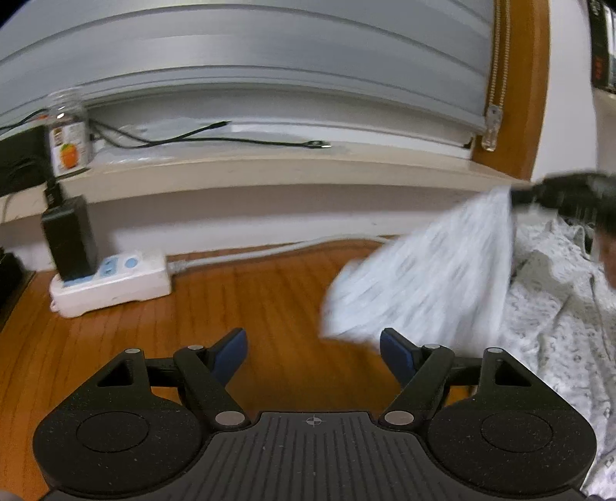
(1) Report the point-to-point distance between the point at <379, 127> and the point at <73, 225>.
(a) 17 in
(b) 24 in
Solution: (a)
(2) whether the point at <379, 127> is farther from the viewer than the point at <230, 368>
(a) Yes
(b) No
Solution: (a)
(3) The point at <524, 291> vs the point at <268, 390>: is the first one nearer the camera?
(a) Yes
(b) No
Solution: (b)
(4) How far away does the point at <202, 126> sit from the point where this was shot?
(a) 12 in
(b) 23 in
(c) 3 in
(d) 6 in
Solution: (a)
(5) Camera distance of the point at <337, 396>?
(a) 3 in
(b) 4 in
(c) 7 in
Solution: (c)
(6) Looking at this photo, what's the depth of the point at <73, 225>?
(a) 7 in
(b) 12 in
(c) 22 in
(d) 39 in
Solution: (a)
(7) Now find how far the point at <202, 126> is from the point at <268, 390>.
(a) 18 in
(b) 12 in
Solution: (b)
